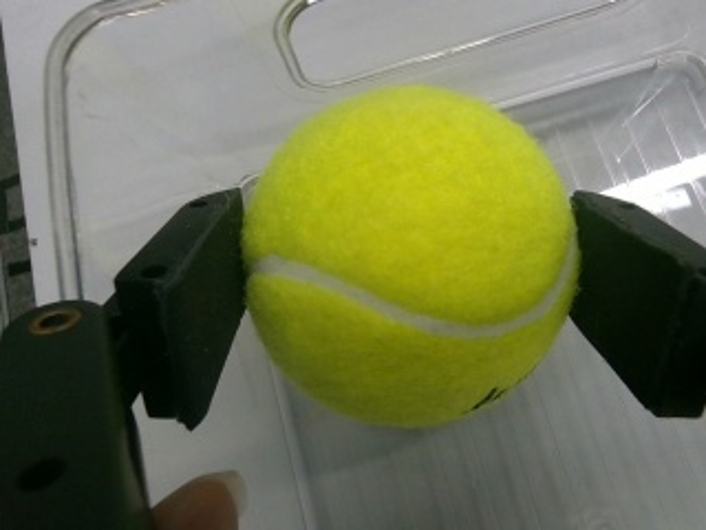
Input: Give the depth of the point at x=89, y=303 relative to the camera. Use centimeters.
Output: The camera is 7.9 cm from the point at x=89, y=303.
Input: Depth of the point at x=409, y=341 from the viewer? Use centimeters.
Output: Looks like 7.9 cm.
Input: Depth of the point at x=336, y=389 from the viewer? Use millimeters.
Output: It's roughly 89 mm from the lens.
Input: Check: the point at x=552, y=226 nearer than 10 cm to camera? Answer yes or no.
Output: yes
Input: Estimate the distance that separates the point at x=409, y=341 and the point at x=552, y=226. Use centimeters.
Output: 3.4 cm or so.
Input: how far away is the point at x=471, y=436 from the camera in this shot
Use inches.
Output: About 4.8 in from the camera.
